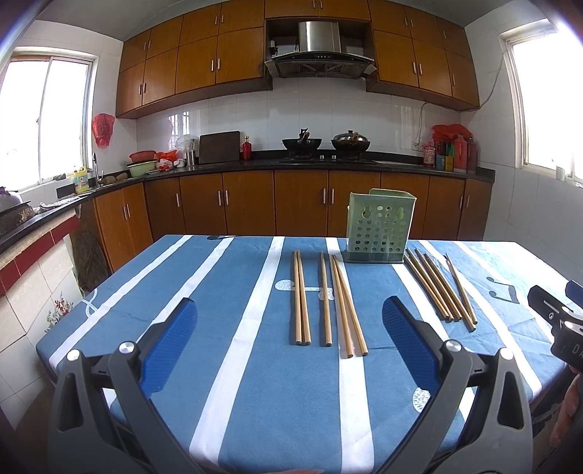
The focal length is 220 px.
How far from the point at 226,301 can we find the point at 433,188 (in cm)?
168.8

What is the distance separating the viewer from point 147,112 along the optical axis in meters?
1.734

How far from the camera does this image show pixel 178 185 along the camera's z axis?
1563mm

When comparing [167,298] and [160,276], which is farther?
[160,276]

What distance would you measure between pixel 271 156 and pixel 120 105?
1.766 metres

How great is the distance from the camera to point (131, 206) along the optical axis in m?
1.440

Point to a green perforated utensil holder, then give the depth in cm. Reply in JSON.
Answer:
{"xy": [379, 227], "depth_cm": 41.0}

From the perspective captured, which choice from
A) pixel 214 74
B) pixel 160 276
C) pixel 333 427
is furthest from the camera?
pixel 214 74

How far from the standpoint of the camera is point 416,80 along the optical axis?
1.297 metres

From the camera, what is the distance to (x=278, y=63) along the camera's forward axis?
1358 mm

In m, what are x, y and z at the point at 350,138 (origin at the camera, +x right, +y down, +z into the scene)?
(0.452, -0.756, 1.538)

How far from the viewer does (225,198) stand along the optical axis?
1580 millimetres

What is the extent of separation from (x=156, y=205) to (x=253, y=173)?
0.909m

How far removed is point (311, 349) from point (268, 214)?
1.410 metres

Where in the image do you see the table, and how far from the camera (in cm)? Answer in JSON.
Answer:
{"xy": [218, 364], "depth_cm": 21.6}

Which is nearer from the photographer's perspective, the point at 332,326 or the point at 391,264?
the point at 332,326

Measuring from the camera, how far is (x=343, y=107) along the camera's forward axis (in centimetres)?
177.5

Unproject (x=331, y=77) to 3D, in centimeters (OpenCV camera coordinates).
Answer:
(37.9, -149.2, 167.2)

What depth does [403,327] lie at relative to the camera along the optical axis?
0.279 ft
